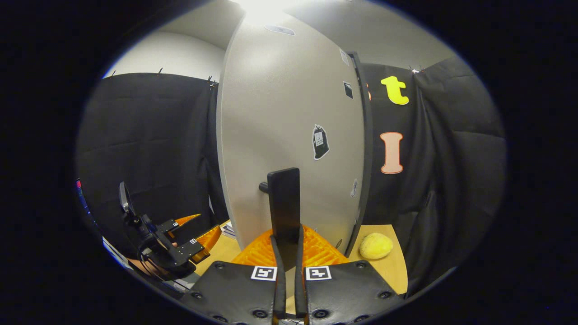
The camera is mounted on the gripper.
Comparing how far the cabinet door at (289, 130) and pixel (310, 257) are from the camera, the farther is the cabinet door at (289, 130).
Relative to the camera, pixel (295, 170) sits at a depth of 116 mm.
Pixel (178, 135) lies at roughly 796 mm from the camera.
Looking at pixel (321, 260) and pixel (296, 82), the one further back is pixel (296, 82).
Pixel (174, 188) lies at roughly 806 mm from the camera.
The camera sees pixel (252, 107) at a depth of 107 mm.
